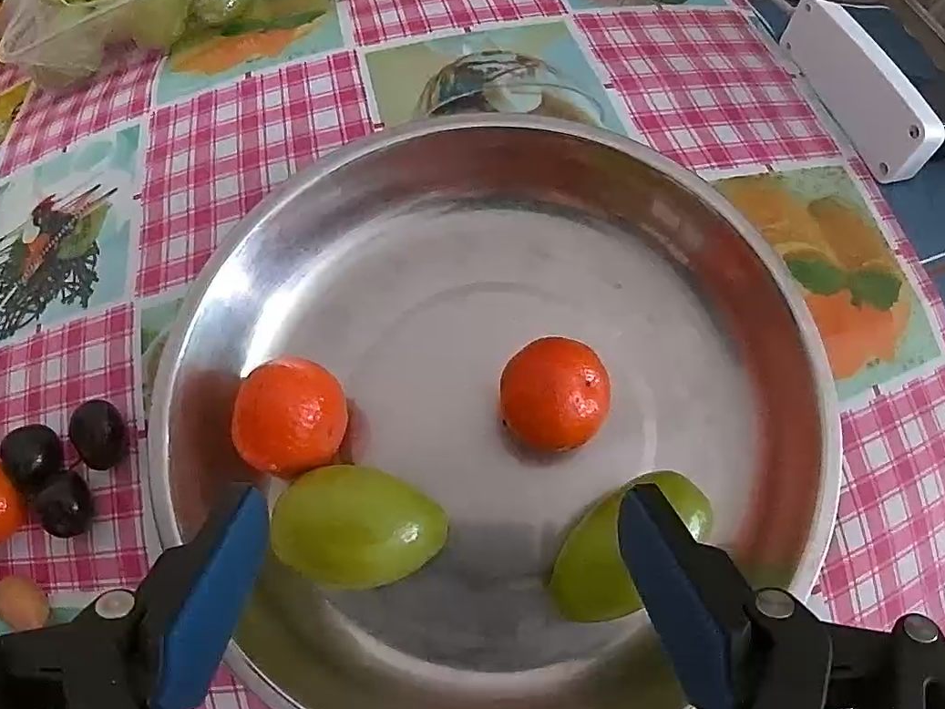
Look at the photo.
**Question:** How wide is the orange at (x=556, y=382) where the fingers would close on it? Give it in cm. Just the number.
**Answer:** 3.5

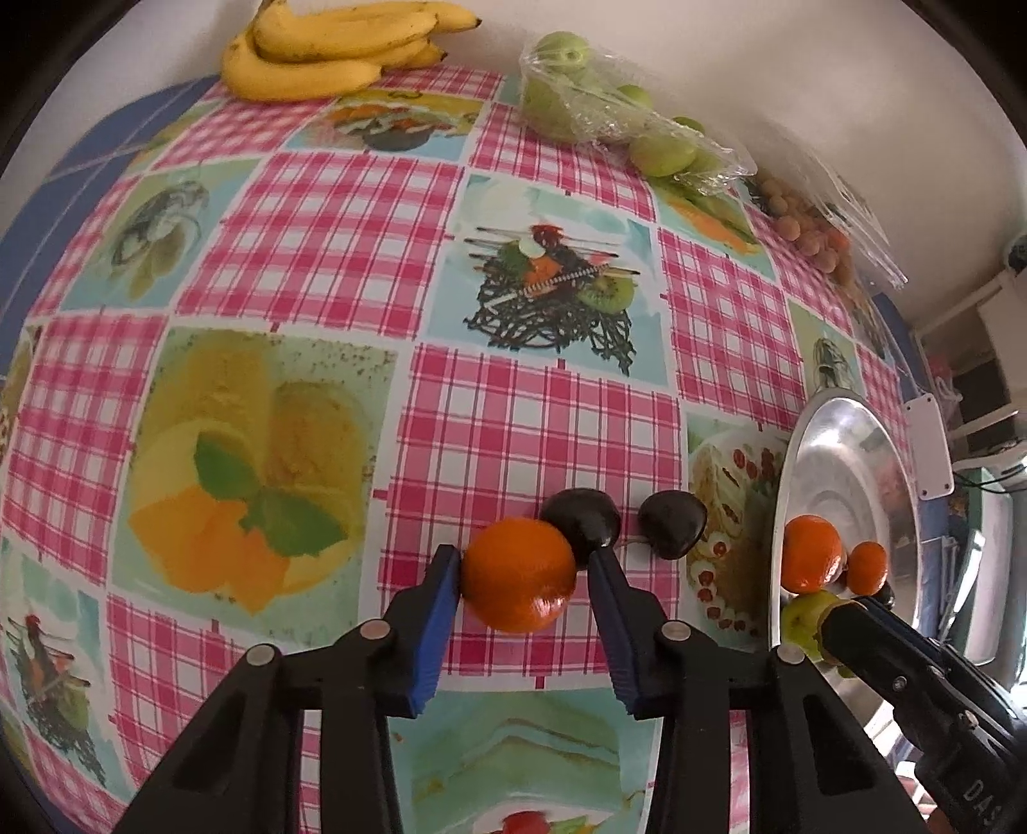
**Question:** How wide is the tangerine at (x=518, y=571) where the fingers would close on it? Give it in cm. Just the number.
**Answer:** 3.6

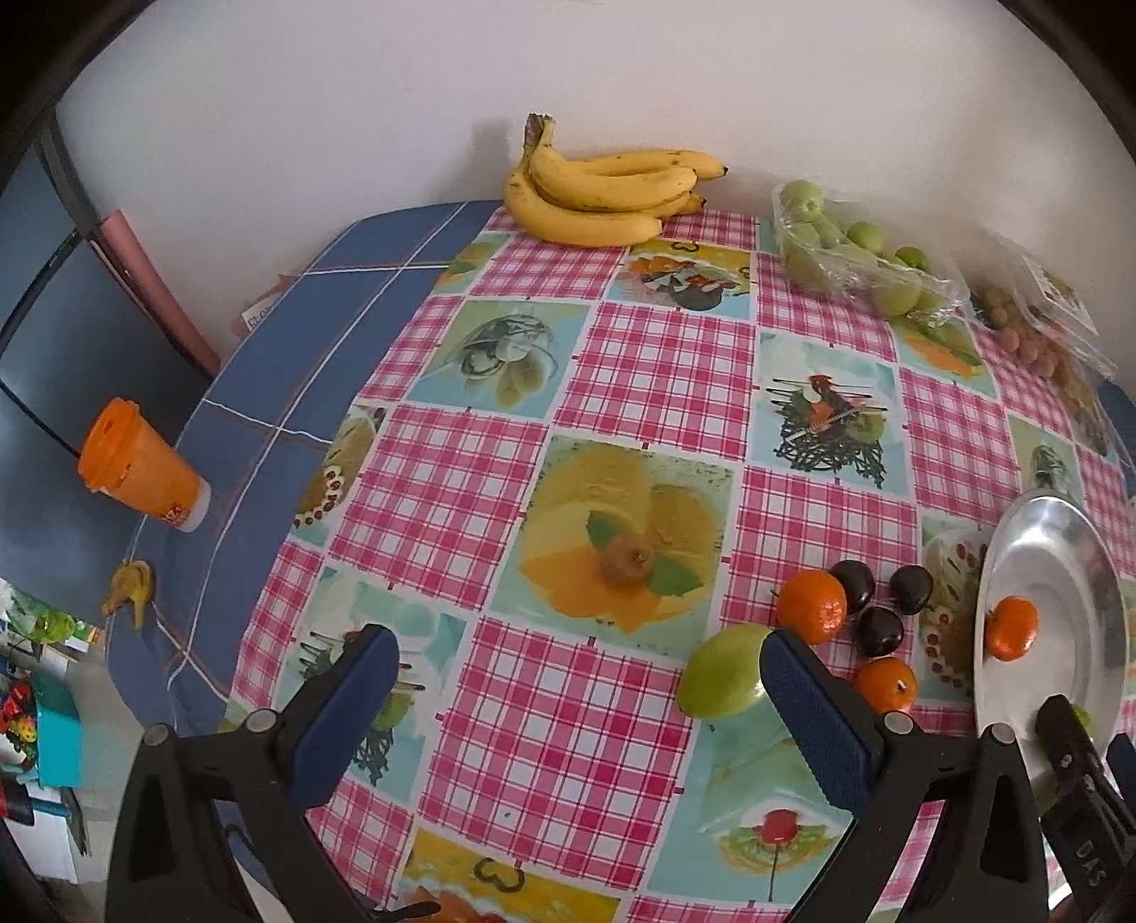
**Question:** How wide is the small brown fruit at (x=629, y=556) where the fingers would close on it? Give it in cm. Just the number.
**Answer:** 2.6

